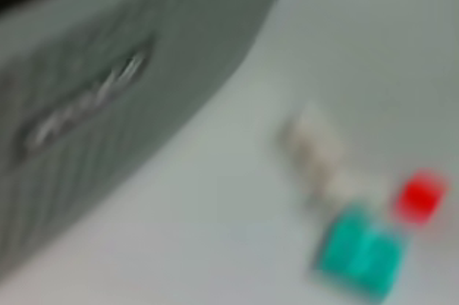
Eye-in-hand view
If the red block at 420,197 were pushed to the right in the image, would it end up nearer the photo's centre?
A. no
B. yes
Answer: A. no
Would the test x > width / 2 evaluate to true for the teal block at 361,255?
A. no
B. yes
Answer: B. yes
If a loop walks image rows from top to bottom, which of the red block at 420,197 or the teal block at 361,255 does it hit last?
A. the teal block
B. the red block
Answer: A. the teal block
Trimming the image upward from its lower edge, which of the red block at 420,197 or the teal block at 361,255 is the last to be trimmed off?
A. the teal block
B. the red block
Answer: B. the red block
